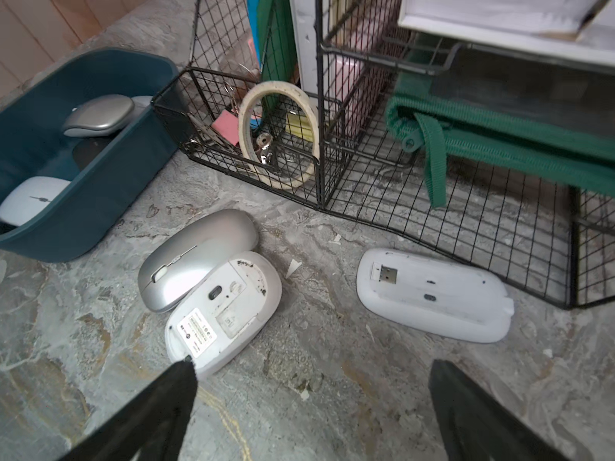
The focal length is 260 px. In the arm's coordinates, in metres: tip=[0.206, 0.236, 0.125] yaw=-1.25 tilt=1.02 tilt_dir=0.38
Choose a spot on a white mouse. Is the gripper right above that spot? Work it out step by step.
White mouse: pixel (220, 315)
Spot straight below the gripper: (331, 387)
Offset right in the image: about -0.082 m
Offset up in the image: about 0.042 m
Image right, in the arm's axes = (cos(yaw), sin(yaw)) = (cos(-1.25), sin(-1.25)) = (0.315, -0.949)
Image up, in the arm's axes = (-sin(yaw), cos(yaw)) = (0.949, 0.315)
Move = offset right * image right + offset up * image up = -0.082 * (0.315, -0.949) + 0.042 * (0.949, 0.315) = (0.014, 0.091) m
New position = tip + move = (0.206, 0.236) + (0.014, 0.091) = (0.220, 0.327) m
Length of the move = sqrt(0.014^2 + 0.091^2) = 0.092 m
Lined up (within 0.02 m)? 0.092 >= 0.02, so no
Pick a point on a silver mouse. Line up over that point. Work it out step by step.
Silver mouse: pixel (223, 234)
Spot straight below the gripper: (331, 387)
Offset right in the image: about -0.097 m
Offset up in the image: about 0.112 m
Image right, in the arm's axes = (cos(yaw), sin(yaw)) = (cos(-1.25), sin(-1.25)) = (0.315, -0.949)
Image up, in the arm's axes = (-sin(yaw), cos(yaw)) = (0.949, 0.315)
Move = offset right * image right + offset up * image up = -0.097 * (0.315, -0.949) + 0.112 * (0.949, 0.315) = (0.076, 0.127) m
New position = tip + move = (0.206, 0.236) + (0.076, 0.127) = (0.282, 0.363) m
Length of the move = sqrt(0.076^2 + 0.127^2) = 0.148 m
Lined up before the move (within 0.02 m)? 0.148 >= 0.02, so no
